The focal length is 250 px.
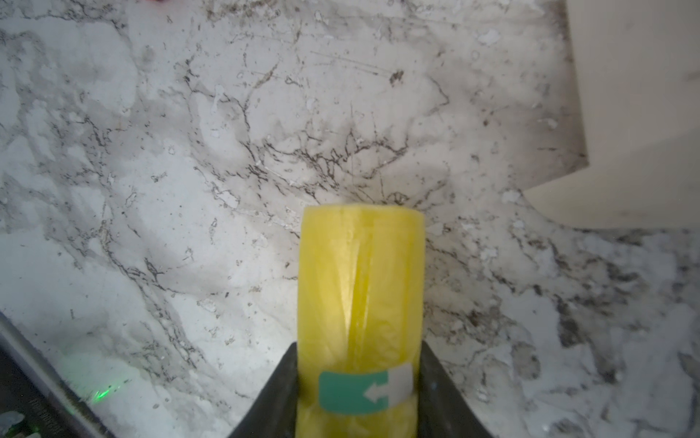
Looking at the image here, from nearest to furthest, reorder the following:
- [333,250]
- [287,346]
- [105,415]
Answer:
[333,250] → [287,346] → [105,415]

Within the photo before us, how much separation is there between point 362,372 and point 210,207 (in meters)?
0.123

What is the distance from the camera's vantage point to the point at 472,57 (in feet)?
0.368

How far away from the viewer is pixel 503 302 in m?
0.105

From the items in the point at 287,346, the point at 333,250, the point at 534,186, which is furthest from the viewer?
the point at 287,346

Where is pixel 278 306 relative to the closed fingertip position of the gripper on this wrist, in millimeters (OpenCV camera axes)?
(-40, -6, 36)

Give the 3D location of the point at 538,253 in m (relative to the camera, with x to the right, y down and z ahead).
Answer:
(0.078, 0.014, 0.103)

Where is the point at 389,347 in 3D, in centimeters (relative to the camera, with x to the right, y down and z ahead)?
(1.1, 3.5, 7.1)

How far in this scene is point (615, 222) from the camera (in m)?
0.093

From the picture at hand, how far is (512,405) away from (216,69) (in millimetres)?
220

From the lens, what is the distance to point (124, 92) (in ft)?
0.543

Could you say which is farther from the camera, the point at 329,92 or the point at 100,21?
the point at 100,21

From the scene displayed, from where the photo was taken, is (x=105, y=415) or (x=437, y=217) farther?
(x=105, y=415)

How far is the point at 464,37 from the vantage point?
11.3 centimetres

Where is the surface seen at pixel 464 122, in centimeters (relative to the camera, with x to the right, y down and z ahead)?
(5.1, -4.0, 11.2)

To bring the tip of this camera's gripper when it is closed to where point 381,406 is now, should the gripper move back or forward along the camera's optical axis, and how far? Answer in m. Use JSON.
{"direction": "back", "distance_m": 0.025}

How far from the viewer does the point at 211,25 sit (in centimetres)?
15.0

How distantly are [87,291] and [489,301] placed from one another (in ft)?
0.812

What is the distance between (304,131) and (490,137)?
0.090 m

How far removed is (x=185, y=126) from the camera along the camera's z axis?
0.496ft

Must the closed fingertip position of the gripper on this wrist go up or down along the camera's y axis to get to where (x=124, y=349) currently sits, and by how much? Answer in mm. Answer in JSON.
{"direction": "down", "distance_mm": 28}

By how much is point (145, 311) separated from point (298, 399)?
136mm

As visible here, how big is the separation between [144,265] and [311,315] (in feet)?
0.468

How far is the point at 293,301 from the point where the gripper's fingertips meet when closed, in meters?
0.047

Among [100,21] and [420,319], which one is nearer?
[420,319]

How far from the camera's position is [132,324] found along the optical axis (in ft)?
0.510

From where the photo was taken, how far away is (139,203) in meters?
0.158
